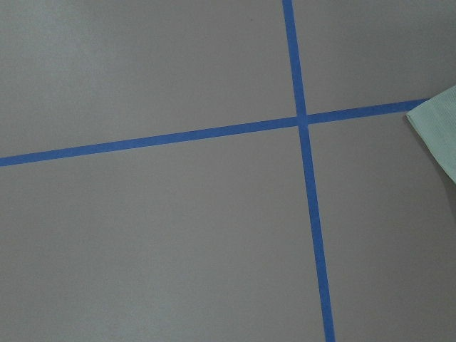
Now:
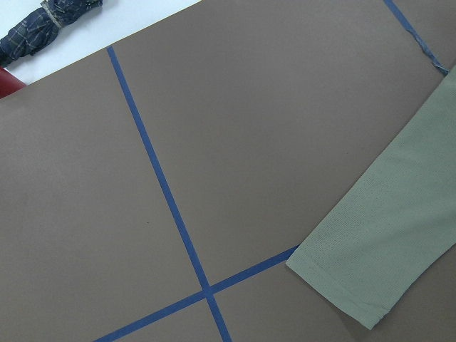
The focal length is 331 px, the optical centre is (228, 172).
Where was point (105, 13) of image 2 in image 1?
out of view
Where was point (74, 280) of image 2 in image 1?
[148, 63]
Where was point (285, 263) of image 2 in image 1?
[405, 113]
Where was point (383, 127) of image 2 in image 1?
out of view
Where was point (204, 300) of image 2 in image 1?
[296, 128]
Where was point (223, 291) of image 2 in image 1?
[321, 124]
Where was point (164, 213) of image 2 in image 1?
[275, 14]
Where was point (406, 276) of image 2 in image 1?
out of view
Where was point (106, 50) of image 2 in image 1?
out of view
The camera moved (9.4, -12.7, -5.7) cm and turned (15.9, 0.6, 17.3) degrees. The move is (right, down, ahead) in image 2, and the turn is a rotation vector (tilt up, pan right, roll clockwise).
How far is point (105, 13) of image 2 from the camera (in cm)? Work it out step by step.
In image 1: out of view, so can't triangulate
Depth: about 65.4 cm
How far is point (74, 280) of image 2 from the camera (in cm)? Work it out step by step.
In image 1: (148, 63)
Lens distortion: small
With the camera's turn undone = (148, 63) rotated by (-15.9, -0.6, -17.3) degrees = (133, 185)
Disparity in y = 185 - 280 = -95 px
Pixels from centre = 185 - 172 = 13 px
Depth = (focal length * move down - pixels from centre * move ahead) / disparity = (331 * (-12.7) - 13 * (-5.7)) / (-95) = (-4203.7 - (-74.1)) / (-95) = -4129.6 / (-95) = 43.5 cm
